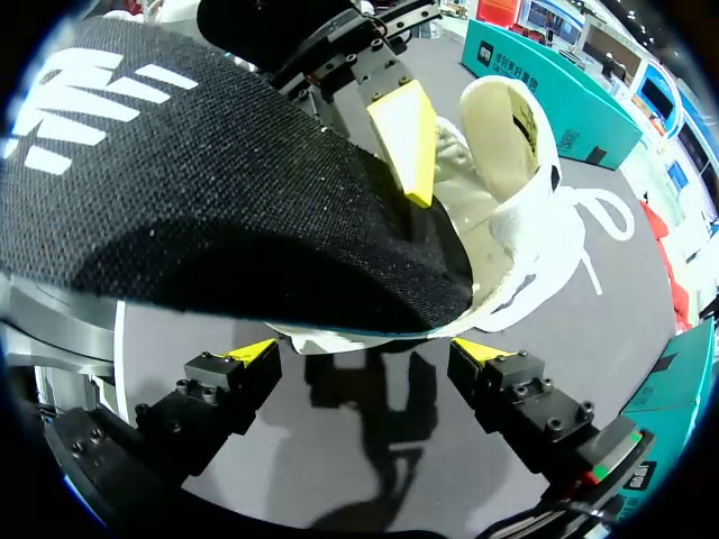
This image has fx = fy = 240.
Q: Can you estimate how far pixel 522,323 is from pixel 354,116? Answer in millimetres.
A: 325
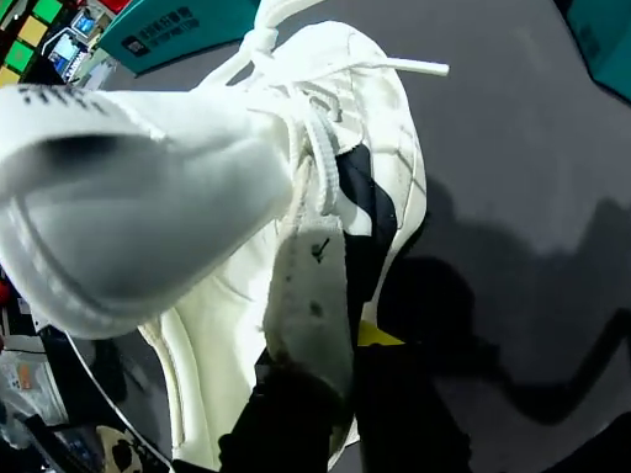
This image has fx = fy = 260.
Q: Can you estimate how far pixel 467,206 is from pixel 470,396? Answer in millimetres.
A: 139
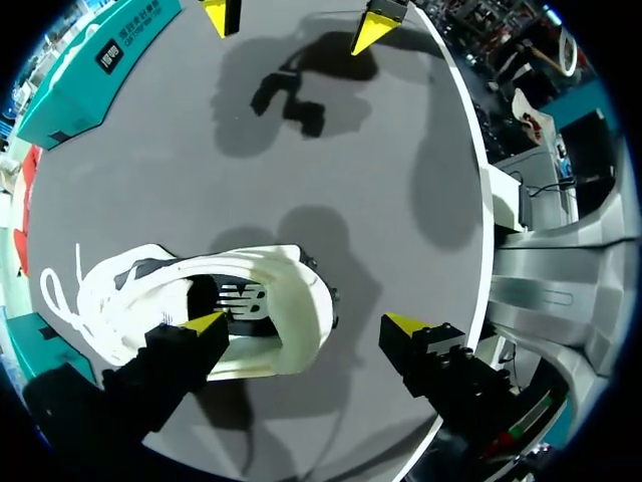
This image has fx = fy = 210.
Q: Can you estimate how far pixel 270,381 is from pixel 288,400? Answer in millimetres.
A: 37
